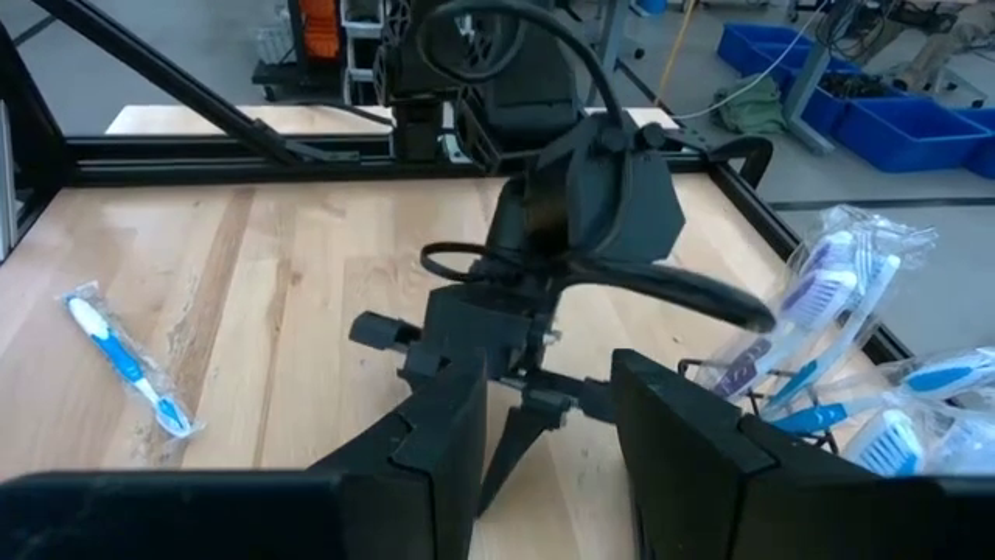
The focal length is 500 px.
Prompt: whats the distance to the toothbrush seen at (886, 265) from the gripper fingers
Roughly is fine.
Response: The gap is 18 centimeters.

